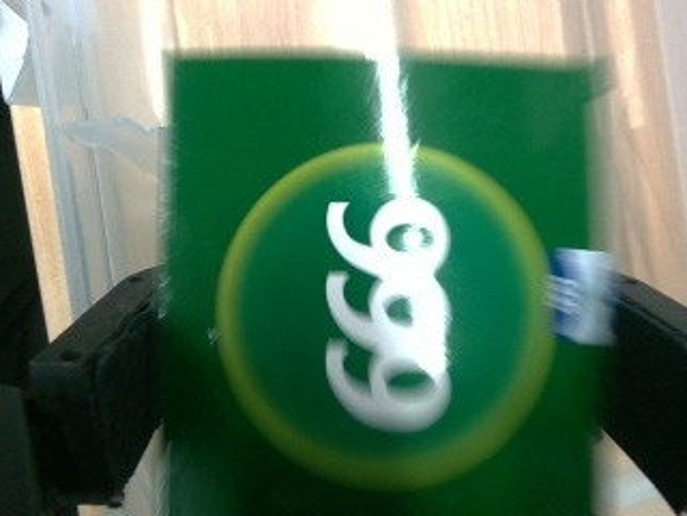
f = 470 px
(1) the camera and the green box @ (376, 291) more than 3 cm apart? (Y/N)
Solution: Y
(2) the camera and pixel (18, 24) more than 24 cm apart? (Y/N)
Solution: N
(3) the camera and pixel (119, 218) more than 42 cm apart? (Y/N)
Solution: N
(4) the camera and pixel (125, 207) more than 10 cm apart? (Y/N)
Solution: Y
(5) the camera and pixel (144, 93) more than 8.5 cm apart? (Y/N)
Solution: Y
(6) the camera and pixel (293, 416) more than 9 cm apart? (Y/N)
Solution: N
